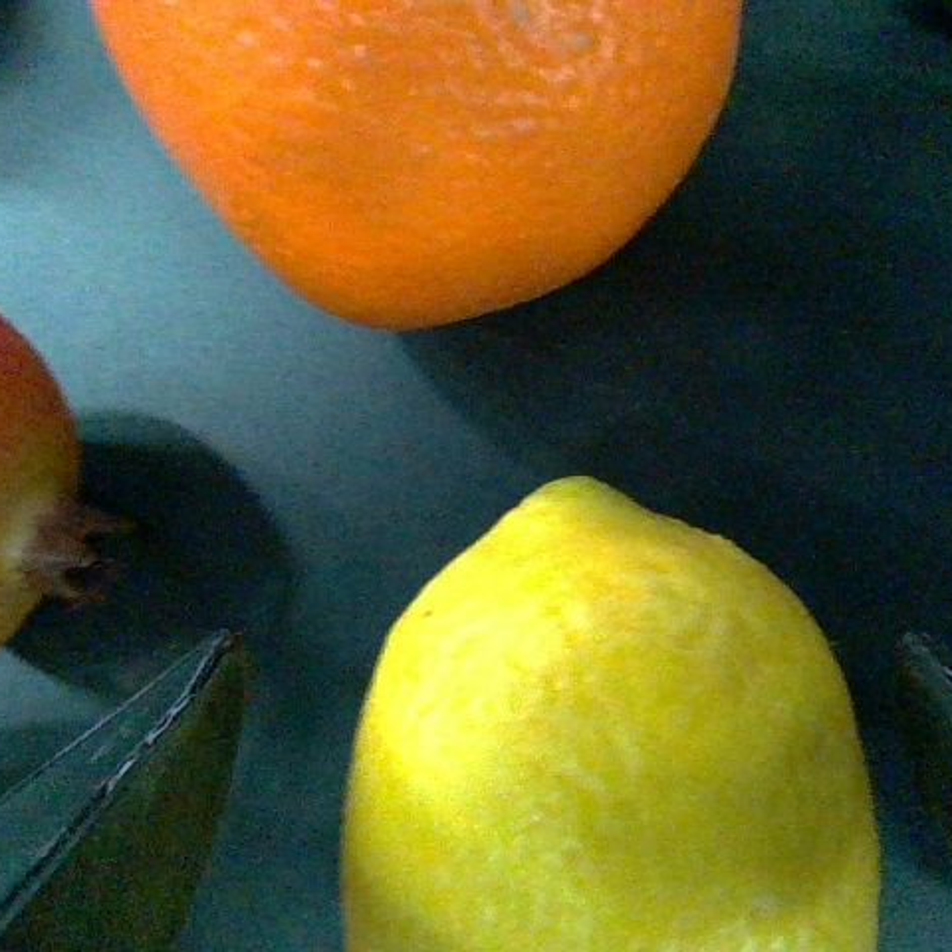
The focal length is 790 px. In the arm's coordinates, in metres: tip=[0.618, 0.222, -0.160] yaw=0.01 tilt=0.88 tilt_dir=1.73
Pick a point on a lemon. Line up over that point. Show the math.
Lemon: at (607, 736)
Where the gripper would land: (559, 662)
Error right in the picture ≈ 0.007 m
Error up in the picture ≈ -0.010 m
Picture right, in the arm's axes = (cos(yaw), sin(yaw)) = (cos(0.01), sin(0.01)) = (1.000, 0.010)
Picture up, in the arm's axes = (-sin(yaw), cos(yaw)) = (-0.010, 1.000)
Move = error right × picture right + error up × picture up = 0.007 × (1.000, 0.010) + (-0.010) × (-0.010, 1.000) = (0.007, -0.010) m
Target = tip + move = (0.618, 0.222) + (0.007, -0.010) = (0.625, 0.212) m
Distance to move = √(0.007² + (-0.010)²) = 0.012 m
Lined up already (within 0.02 m)? 0.012 < 0.02, so yes
